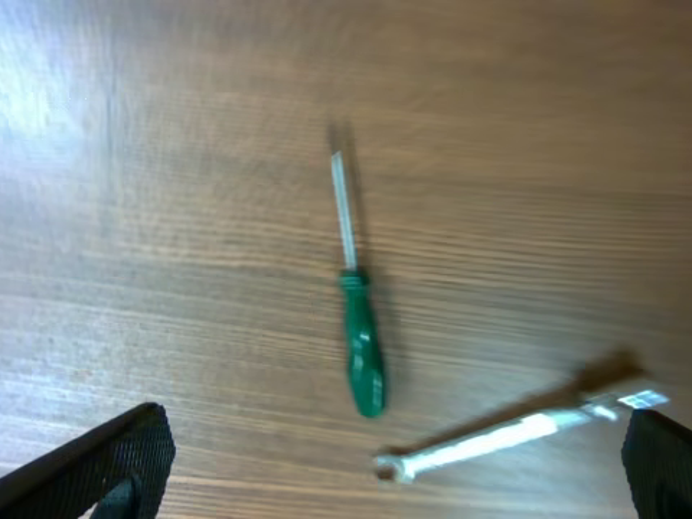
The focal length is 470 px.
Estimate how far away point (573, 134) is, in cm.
20.4
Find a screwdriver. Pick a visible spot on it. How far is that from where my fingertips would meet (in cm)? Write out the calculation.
Where the fingertips would meet: at (395, 429), depth ≈ 9.5 cm
Screwdriver: at (364, 359), depth ≈ 21.3 cm
Ahead = object depth - fingertip depth = 21.3 - 9.5 = 11.8 cm
Right of the fingertips ≈ -1.5 cm
Down from the fingertips ≈ 1.1 cm
Straight-line distance = √(ahead² + right² + down²) = √(11.8² + (-1.5)² + 1.1²) = 11.9 cm
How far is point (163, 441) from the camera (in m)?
0.093
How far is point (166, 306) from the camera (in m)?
0.220
